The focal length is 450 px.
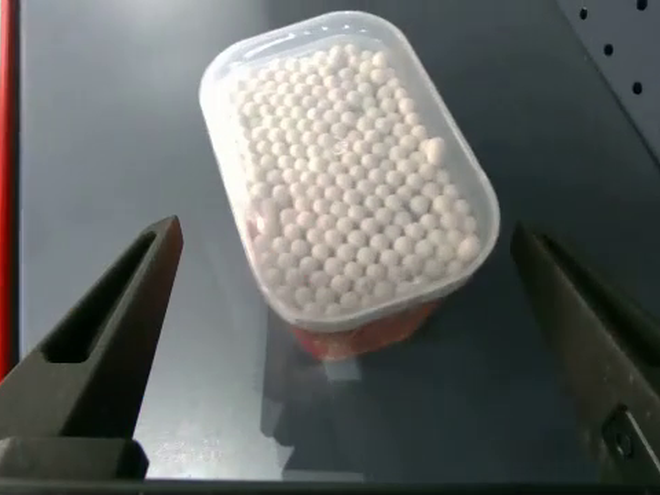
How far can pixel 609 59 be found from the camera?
0.224m

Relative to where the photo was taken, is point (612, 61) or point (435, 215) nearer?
point (435, 215)

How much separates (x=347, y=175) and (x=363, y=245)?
21 mm

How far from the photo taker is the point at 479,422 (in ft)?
0.556

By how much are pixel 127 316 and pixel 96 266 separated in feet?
0.411

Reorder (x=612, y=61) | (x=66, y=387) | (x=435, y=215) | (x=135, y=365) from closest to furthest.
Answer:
(x=66, y=387) → (x=135, y=365) → (x=435, y=215) → (x=612, y=61)

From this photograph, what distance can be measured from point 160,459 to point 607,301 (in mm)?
157

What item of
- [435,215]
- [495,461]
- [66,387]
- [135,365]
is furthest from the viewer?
[495,461]

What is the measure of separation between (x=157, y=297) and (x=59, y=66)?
0.674 ft

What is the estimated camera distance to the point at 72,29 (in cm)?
25.0

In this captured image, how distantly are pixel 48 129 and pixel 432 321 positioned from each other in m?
0.211

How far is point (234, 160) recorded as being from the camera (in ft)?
0.427

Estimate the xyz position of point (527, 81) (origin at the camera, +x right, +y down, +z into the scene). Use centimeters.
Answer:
(9.8, -8.3, 22.9)

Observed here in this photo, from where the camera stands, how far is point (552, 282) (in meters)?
0.106

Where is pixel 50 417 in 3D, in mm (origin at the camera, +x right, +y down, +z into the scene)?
(-42, 26, 66)

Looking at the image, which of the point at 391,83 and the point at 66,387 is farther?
the point at 391,83

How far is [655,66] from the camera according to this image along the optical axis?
0.202 meters

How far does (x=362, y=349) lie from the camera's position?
0.176 m

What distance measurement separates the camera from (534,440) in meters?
0.167

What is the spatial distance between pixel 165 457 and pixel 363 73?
153 mm

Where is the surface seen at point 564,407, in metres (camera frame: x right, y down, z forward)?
(0.087, 0.060, 0.171)

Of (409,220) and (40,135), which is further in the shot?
(40,135)

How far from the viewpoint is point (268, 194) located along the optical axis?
12.4 cm
